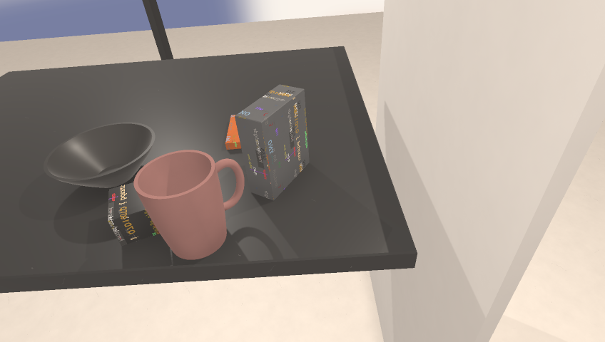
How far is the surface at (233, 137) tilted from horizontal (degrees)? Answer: 0°
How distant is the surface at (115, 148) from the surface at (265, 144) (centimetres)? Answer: 29.2 cm
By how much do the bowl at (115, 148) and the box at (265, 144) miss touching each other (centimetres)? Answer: 14.7 cm
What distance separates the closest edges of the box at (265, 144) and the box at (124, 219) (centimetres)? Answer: 11.7 cm
